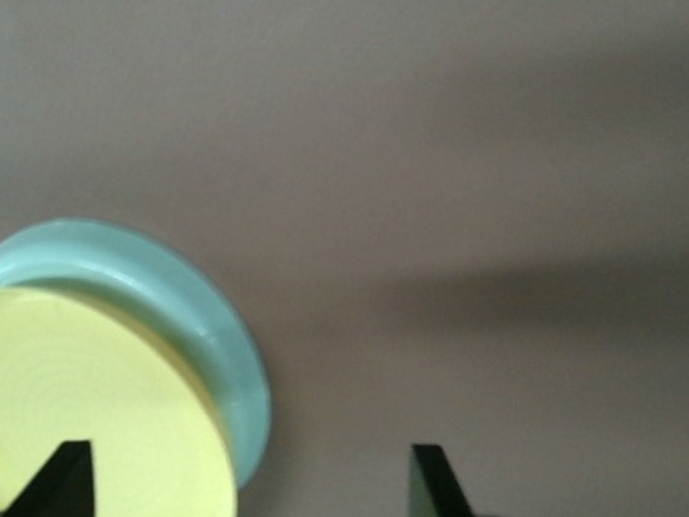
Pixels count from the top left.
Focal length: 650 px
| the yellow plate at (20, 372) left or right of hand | left |
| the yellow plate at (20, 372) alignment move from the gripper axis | 5.0 in to the left, then 1.1 in down |
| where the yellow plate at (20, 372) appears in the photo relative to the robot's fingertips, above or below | above |
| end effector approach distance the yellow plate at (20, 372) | 6.1 in |
